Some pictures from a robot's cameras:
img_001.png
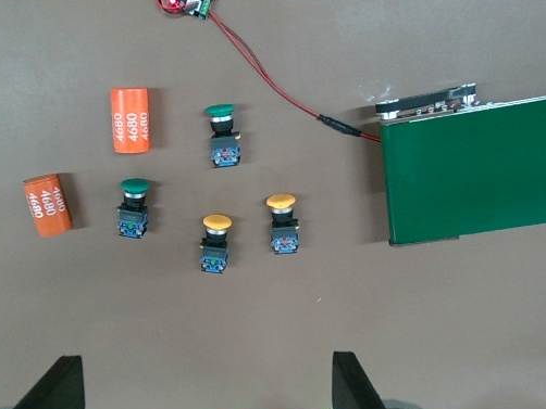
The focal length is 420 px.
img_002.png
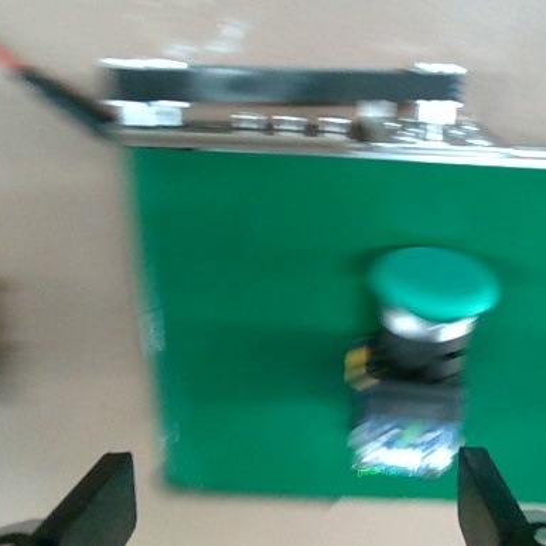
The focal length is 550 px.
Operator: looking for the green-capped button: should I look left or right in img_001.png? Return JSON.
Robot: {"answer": "left"}
